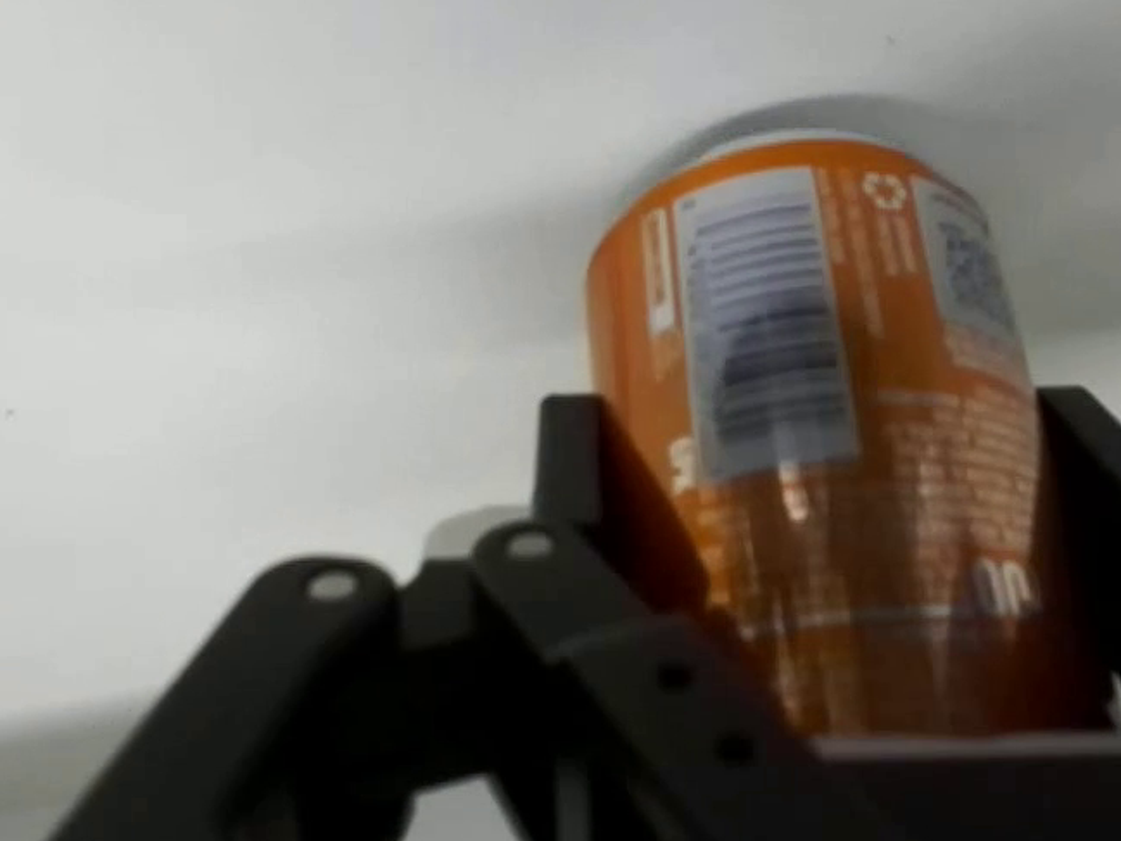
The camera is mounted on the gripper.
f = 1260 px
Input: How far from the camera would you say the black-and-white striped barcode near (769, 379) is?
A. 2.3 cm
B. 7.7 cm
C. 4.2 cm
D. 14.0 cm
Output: D. 14.0 cm
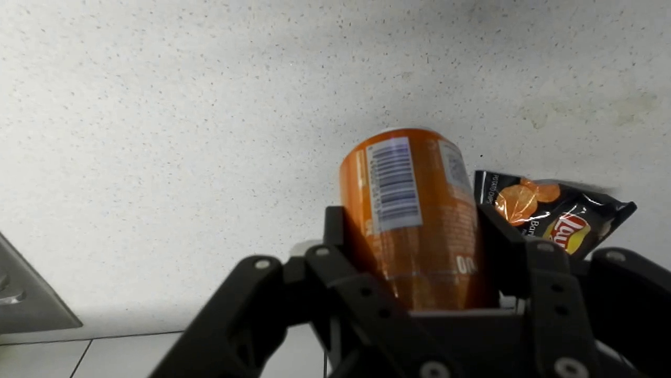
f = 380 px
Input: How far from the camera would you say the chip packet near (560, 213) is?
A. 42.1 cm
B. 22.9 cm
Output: A. 42.1 cm
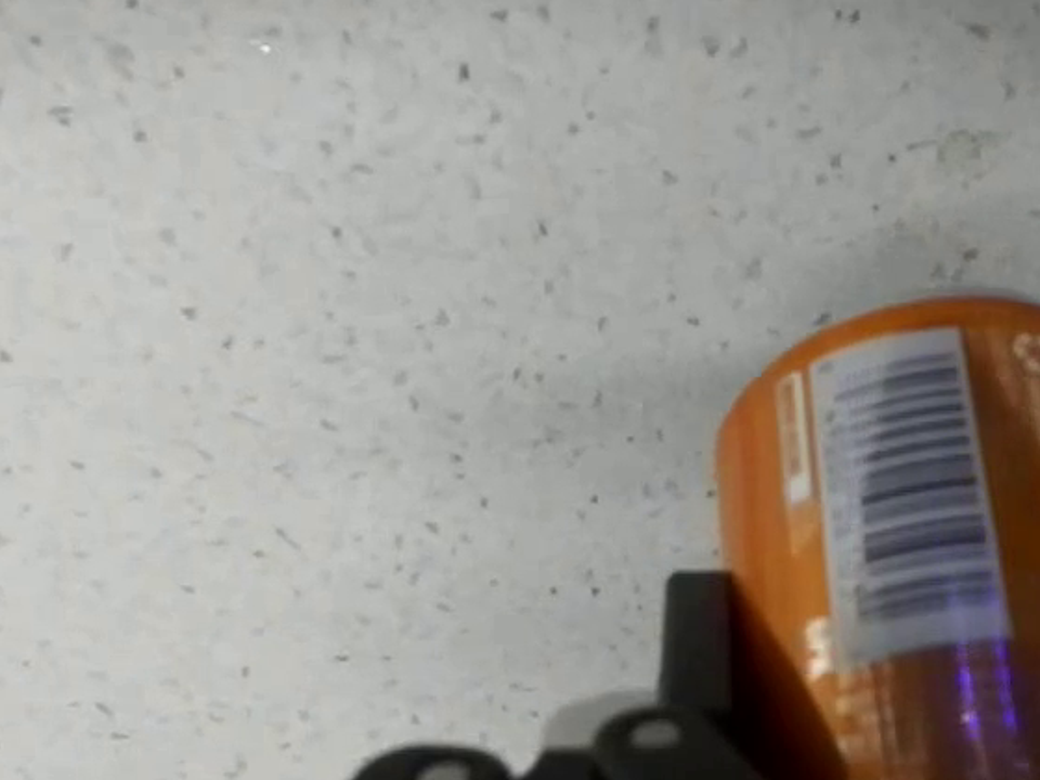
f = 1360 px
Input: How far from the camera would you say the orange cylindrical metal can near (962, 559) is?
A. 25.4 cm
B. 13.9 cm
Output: B. 13.9 cm
